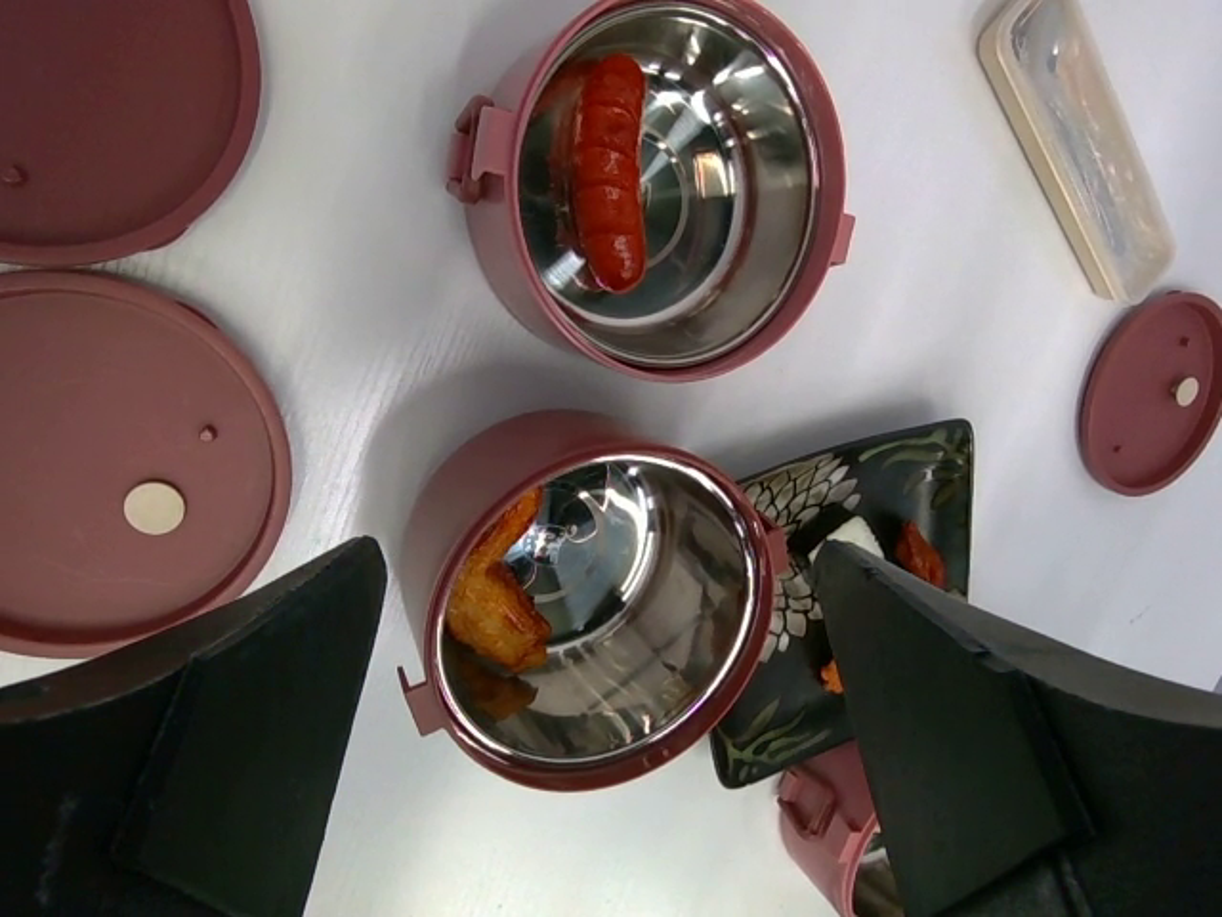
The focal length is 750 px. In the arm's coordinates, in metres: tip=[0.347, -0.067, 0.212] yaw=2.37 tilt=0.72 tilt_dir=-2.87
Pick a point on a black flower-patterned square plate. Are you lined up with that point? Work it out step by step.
Black flower-patterned square plate: at (909, 476)
Spot straight below the gripper: (423, 399)
Error right in the picture ~ 0.270 m
Error up in the picture ~ -0.057 m
Picture right, in the arm's axes = (cos(yaw), sin(yaw)) = (cos(2.37), sin(2.37)) = (-0.717, 0.697)
Picture up, in the arm's axes = (-sin(yaw), cos(yaw)) = (-0.697, -0.717)
Move = error right * picture right + error up * picture up = 0.270 * (-0.717, 0.697) + (-0.057) * (-0.697, -0.717) = (-0.154, 0.229) m
New position = tip + move = (0.347, -0.067) + (-0.154, 0.229) = (0.193, 0.162) m
Distance to move = sqrt((-0.154)**2 + 0.229**2) = 0.276 m
Lined up (within 0.02 m)? 0.276 >= 0.02, so no
